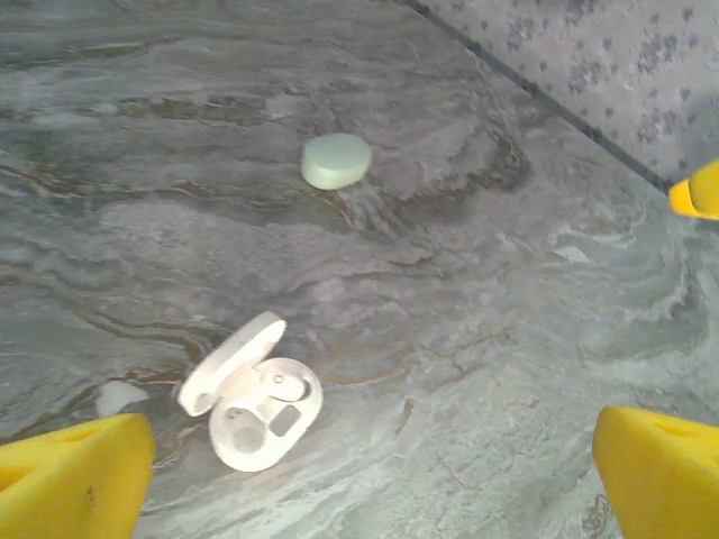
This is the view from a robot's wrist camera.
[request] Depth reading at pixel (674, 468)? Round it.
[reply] 0.07m
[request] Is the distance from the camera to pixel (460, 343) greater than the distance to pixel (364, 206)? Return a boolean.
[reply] false
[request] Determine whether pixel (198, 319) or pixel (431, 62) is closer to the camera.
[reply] pixel (198, 319)
